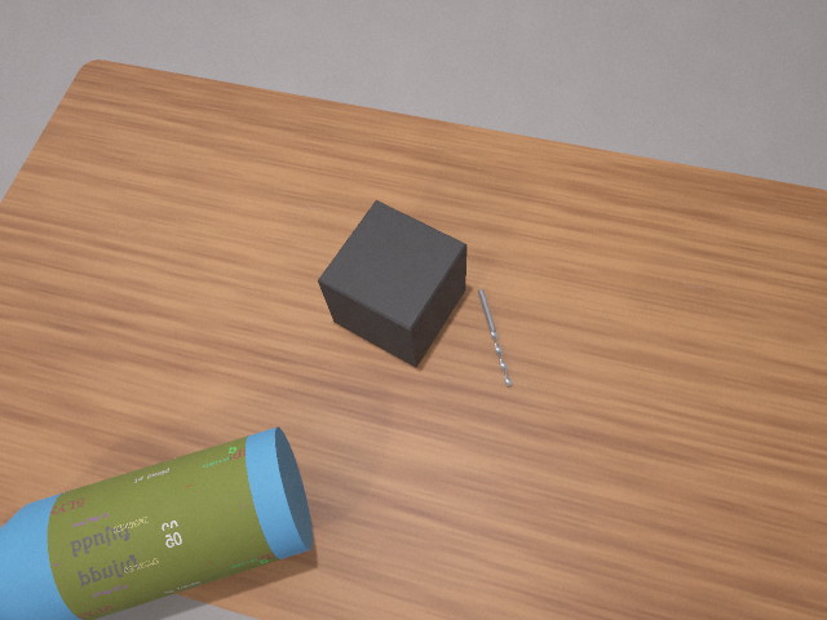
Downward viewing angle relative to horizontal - 65°
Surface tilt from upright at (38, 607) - 44°
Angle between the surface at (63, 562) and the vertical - 74°
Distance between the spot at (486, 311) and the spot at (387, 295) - 8.0 centimeters
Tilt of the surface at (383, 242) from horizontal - 0°
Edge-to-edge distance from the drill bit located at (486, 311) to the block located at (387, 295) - 0.8 centimeters
